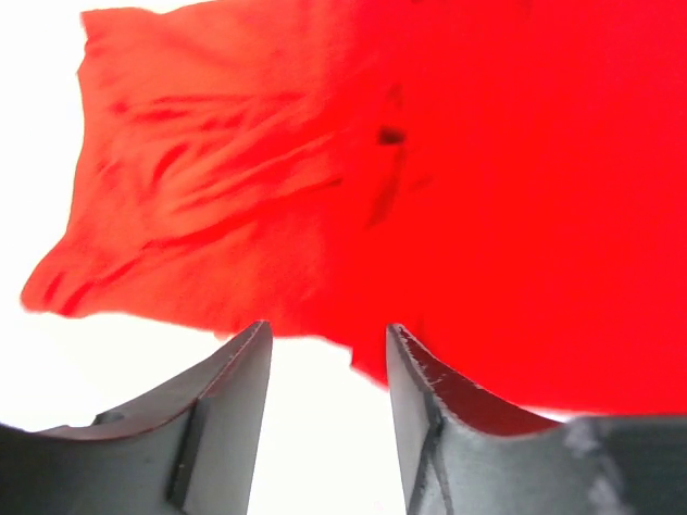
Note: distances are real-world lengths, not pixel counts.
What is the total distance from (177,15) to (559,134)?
25.2 centimetres

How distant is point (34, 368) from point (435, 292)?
28.9 cm

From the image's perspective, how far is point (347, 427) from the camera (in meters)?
0.204

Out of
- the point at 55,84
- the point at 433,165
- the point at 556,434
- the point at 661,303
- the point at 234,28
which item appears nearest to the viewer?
the point at 556,434

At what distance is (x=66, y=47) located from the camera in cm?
33.0

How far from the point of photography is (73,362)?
11.20 inches

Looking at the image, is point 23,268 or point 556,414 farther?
point 23,268

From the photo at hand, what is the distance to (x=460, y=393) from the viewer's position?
3.31 inches

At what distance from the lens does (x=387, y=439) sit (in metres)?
0.195

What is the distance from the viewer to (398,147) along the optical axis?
0.657 feet

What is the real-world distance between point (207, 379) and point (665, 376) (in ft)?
0.530

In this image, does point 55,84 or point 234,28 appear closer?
point 234,28

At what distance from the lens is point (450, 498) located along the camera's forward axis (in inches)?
2.43

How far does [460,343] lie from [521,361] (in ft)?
0.084

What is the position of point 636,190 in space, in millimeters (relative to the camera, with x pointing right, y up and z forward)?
(115, 26, 163)

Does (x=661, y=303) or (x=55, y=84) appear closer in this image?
(x=661, y=303)

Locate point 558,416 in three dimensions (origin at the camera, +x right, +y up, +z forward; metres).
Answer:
(0.086, -0.064, 0.166)

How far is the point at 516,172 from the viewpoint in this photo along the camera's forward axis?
18.2 cm

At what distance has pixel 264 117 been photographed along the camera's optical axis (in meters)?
0.234

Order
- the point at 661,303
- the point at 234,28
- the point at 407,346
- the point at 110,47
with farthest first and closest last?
the point at 110,47
the point at 234,28
the point at 661,303
the point at 407,346

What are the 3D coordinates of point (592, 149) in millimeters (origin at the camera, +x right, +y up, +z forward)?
(102, 44, 171)

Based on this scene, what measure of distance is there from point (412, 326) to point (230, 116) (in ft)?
0.515

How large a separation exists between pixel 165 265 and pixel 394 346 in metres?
0.176
